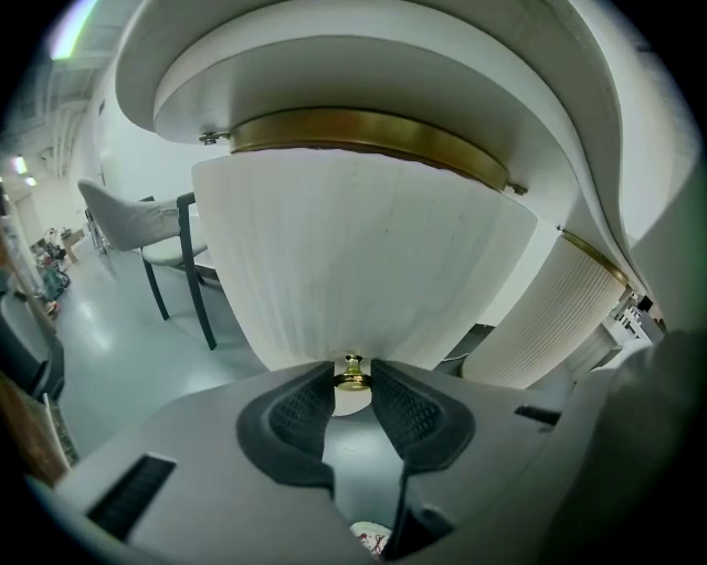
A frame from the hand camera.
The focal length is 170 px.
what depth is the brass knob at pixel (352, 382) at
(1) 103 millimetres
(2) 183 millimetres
(1) 103 millimetres
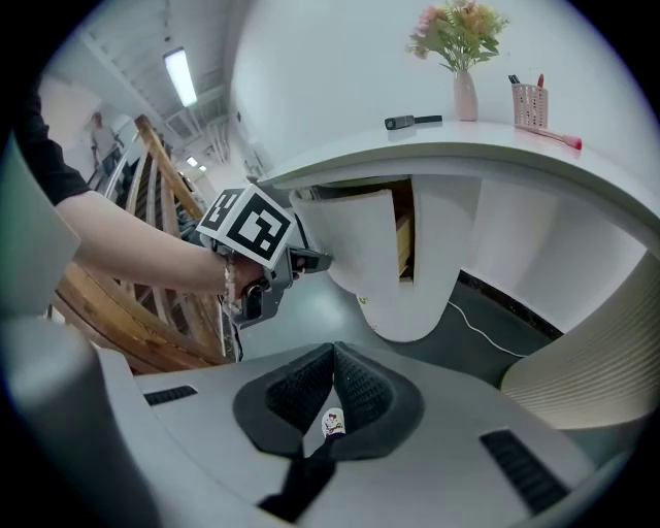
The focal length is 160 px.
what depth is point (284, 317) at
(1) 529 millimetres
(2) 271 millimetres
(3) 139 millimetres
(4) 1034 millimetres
(4) 1034 millimetres
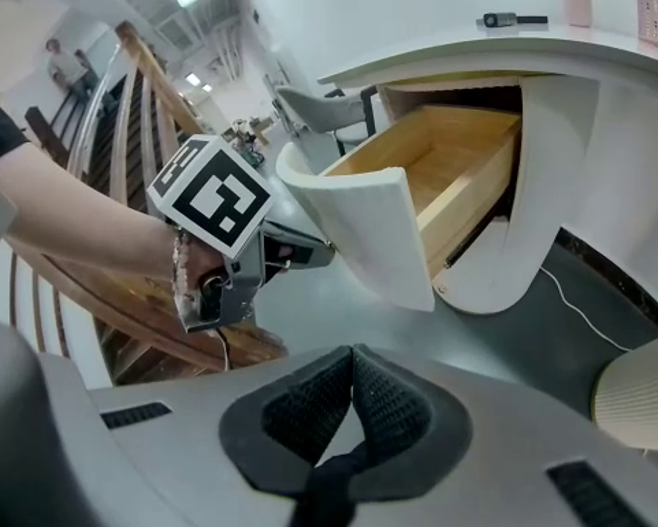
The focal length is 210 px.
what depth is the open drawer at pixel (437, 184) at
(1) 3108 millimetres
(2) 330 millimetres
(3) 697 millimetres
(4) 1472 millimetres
(2) 330 millimetres
